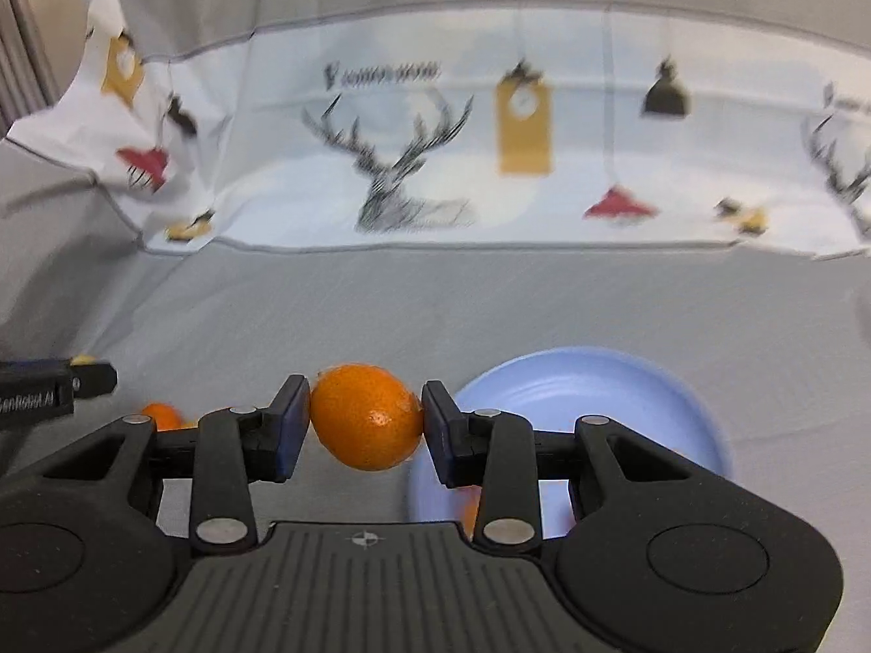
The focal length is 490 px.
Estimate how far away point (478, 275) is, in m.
0.421
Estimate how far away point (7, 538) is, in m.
0.045
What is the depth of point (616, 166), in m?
0.488
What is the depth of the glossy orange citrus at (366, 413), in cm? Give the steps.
Physical size ≈ 3.0 cm
Edge pixels: (366, 364), (366, 471)
Size in pixels = 471 - 364 = 107 px
Depth = focal length × physical size / size in pixels = 490 × 3.0 / 107 = 13.7 cm
